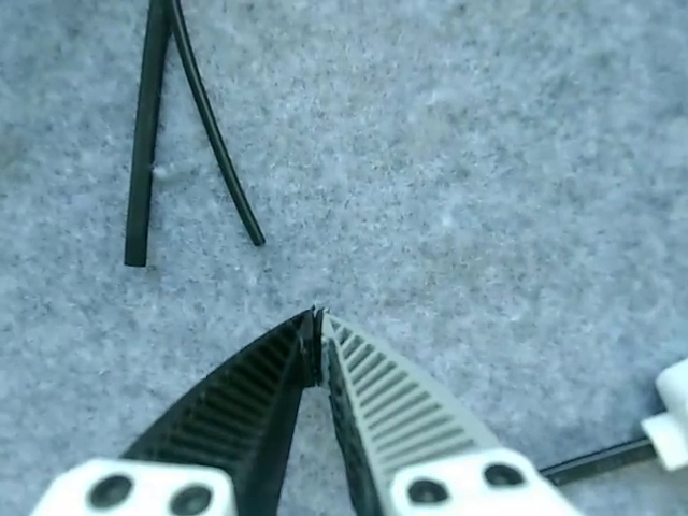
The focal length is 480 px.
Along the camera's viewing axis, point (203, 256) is 142 mm out.
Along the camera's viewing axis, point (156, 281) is 145 mm out.
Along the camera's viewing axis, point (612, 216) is 121 mm out.
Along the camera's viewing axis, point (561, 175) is 123 mm out.
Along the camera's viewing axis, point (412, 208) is 131 mm out.
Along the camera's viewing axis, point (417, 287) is 131 mm out.
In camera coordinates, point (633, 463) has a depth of 119 mm.
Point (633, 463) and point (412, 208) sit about 84 mm from each other.
